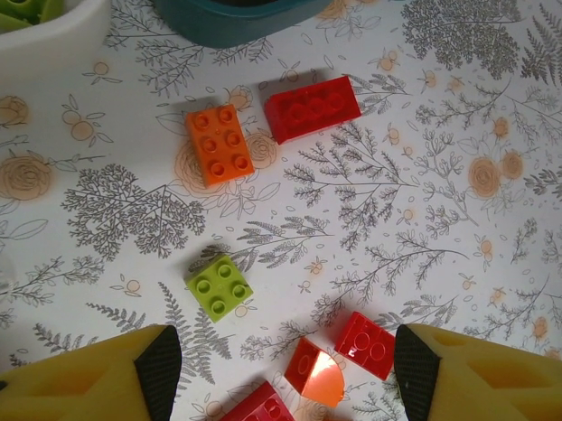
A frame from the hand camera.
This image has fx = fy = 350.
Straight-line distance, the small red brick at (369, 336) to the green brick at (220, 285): 116 mm.
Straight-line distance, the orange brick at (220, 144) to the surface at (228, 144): 5 mm.
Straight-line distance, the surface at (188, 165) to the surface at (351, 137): 131 mm.
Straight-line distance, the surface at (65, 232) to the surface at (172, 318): 85 mm.
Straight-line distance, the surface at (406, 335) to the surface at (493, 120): 331 mm.
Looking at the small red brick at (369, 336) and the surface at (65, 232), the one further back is the small red brick at (369, 336).
